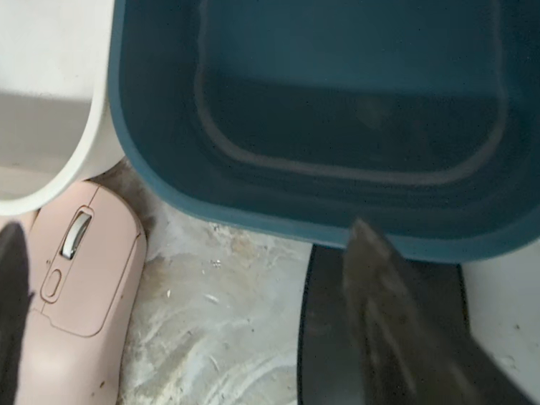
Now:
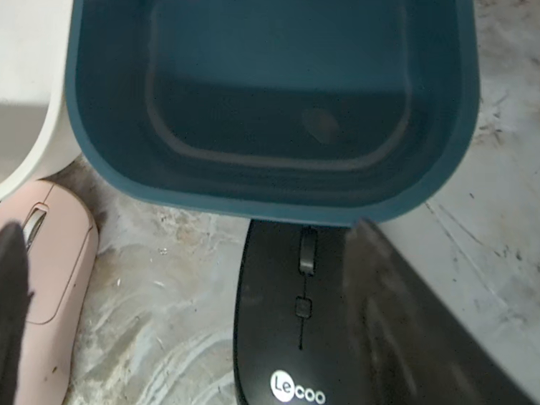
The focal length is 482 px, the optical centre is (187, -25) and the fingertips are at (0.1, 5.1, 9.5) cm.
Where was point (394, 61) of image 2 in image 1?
[484, 60]
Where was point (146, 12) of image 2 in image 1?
[195, 3]
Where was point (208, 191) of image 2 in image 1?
[263, 205]
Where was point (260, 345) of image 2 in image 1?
[328, 380]
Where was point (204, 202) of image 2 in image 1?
[257, 221]
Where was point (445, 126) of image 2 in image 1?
out of view
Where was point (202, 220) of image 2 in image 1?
[258, 231]
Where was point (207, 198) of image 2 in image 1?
[260, 216]
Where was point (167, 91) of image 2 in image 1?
[219, 90]
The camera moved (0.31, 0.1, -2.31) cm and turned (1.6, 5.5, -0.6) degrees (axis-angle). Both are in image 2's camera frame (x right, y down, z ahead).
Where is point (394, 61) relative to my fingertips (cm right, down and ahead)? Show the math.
Same point in image 1: (484, 60)
Lens distortion: small
Corrected for the turn = (484, 60) rotated by (-1.6, -5.5, 0.6) degrees = (424, 72)
Parallax in x = 424 − 394 = 30 px
Pixels from centre = 424 − 187 = 237 px
Depth = (focal length × move right − pixels from centre × move ahead) / parallax = (482 × 0.31 − 237 × (-2.31)) / 30 = (149.42 − (-547.47)) / 30 = 696.89 / 30 = 23.2 cm
Right of the camera ≈ 10.0 cm
Down from the camera ≈ 3.8 cm
Offset = (right, down, depth) − fingertips = (10.0, 3.8, 23.2) − (0.1, 5.1, 9.5) = (9.9, -1.3, 13.7) cm
Between the fingers? no
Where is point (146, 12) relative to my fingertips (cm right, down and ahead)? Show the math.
Same point in image 1: (195, 3)
Lens distortion: small
Corrected for the turn = (195, 3) rotated by (-1.6, -5.5, 0.6) degrees = (148, 16)
Parallax in y = 16 − 12 = 4 px, too small to triangulate
Depth ≈ 27.2 cm
Right of the camera ≈ -2.3 cm
Down from the camera ≈ 1.9 cm
Offset = (right, down, depth) − fingertips = (-2.3, 1.9, 27.2) − (0.1, 5.1, 9.5) = (-2.4, -3.2, 17.7) cm
Between the fingers? no
